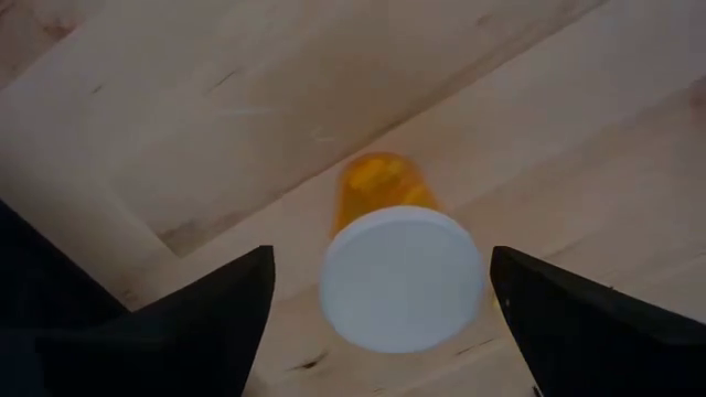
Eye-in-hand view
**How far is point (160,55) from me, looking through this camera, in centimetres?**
13 centimeters

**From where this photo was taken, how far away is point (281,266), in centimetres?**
17 centimeters

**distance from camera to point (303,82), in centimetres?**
14 centimeters

